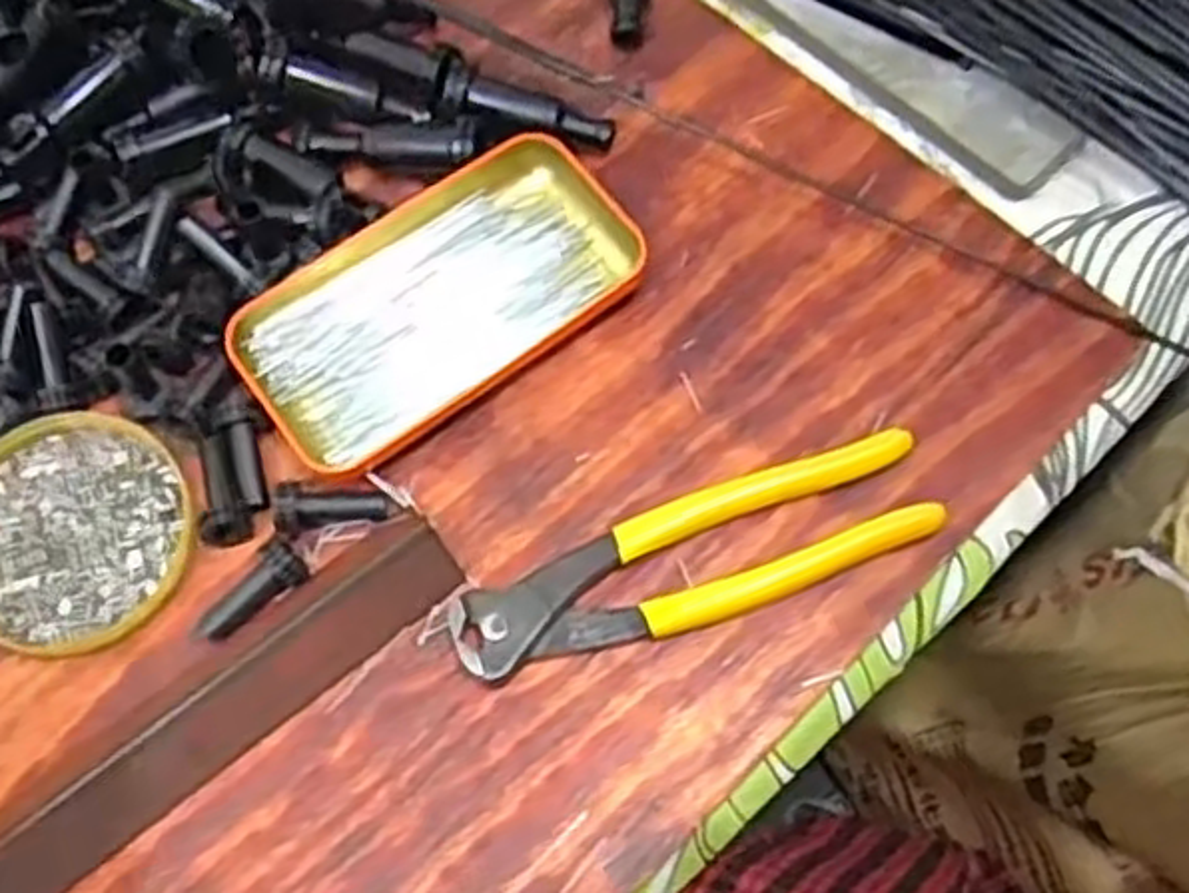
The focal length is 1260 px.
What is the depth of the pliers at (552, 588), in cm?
41.3
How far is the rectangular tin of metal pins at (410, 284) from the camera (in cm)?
45.4
